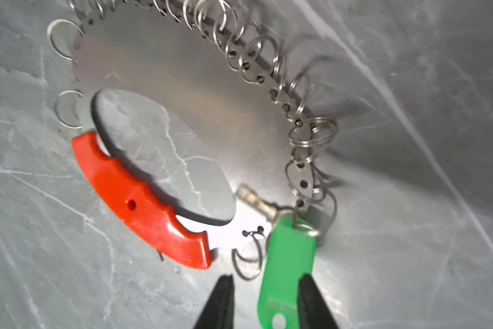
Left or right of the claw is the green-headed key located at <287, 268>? right
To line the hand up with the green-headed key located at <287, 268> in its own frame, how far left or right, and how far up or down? right: 1.3 cm, down: 2.5 cm
